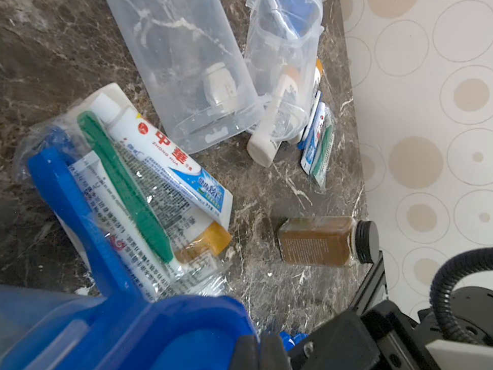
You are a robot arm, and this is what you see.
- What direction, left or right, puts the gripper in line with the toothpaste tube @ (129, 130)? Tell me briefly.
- Left, no doubt.
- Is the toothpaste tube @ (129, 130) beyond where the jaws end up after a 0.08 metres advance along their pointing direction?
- yes
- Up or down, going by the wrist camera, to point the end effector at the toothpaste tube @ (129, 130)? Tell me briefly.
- Looks like up.
